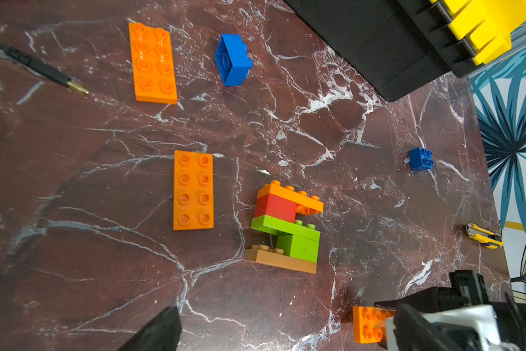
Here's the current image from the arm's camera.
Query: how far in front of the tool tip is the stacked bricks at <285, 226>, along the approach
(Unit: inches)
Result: Around 4.3 inches forward.
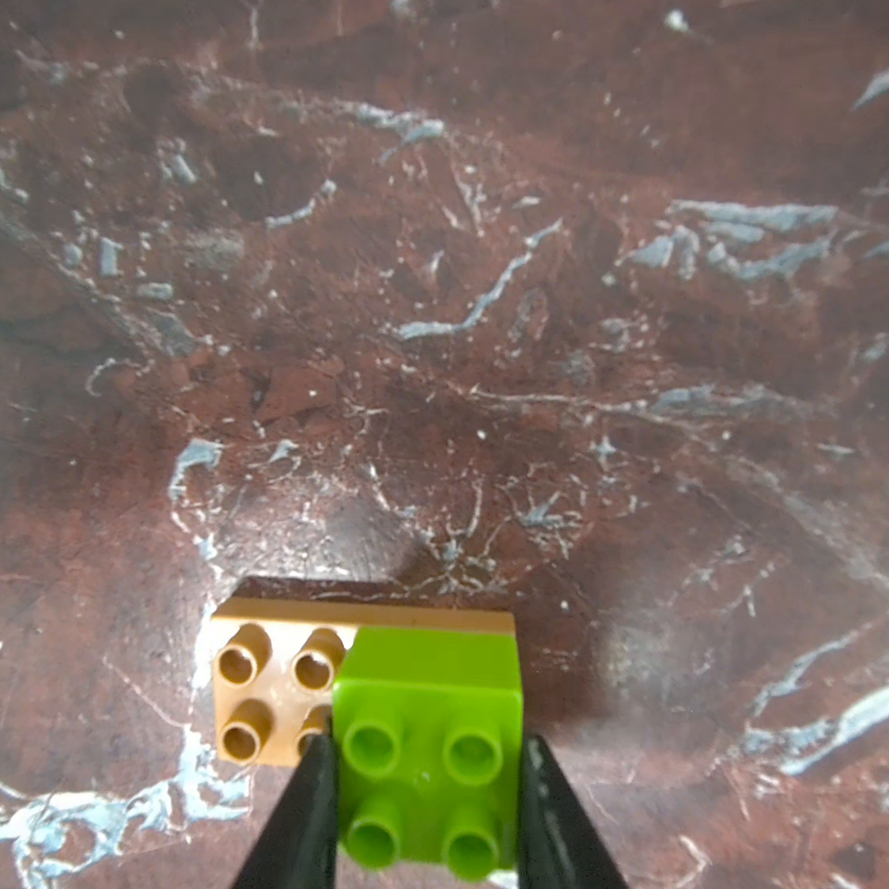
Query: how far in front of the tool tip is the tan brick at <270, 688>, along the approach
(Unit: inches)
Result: Around 0.6 inches forward.
